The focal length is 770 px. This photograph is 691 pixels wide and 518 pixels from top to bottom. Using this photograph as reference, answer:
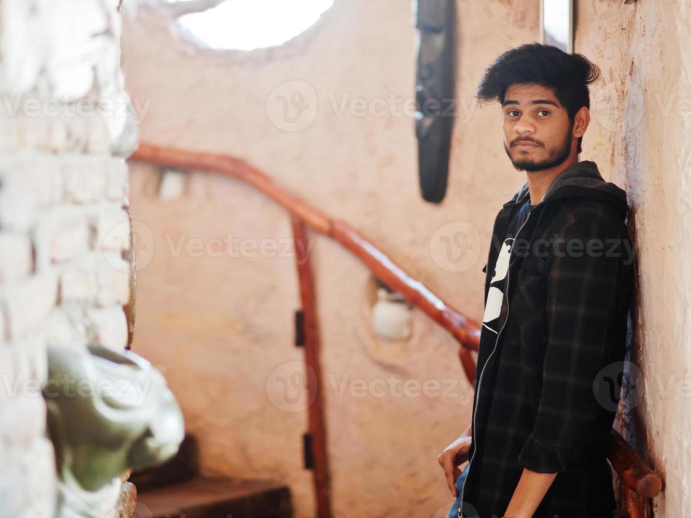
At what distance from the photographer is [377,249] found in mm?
2803

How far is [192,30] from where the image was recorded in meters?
3.03

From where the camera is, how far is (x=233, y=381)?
3.04 metres

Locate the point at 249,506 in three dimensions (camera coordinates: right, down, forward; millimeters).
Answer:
(-356, 920, 2851)

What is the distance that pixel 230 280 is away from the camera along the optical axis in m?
3.04

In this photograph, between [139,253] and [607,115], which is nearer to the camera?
[607,115]

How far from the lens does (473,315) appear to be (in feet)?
8.73

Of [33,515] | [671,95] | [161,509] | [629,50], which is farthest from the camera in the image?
[161,509]

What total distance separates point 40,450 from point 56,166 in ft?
1.21

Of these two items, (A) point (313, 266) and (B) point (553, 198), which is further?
(A) point (313, 266)

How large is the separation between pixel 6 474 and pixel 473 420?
0.87 meters

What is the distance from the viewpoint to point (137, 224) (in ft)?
10.1

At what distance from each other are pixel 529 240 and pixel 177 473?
6.88 ft

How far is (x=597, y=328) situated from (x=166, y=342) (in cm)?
214

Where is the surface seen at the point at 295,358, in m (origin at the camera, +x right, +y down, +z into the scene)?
(-0.19, 0.38, 2.96)

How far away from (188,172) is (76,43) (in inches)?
76.7

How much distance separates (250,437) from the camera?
3.04 m

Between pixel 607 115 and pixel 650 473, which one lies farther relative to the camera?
pixel 607 115

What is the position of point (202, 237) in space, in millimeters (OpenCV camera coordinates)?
(-563, -83, 3029)

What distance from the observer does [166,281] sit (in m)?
3.07

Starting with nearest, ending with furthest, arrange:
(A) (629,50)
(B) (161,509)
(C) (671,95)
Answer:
(C) (671,95)
(A) (629,50)
(B) (161,509)

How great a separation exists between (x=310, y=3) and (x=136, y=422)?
2.27m

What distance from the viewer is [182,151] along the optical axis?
9.76ft
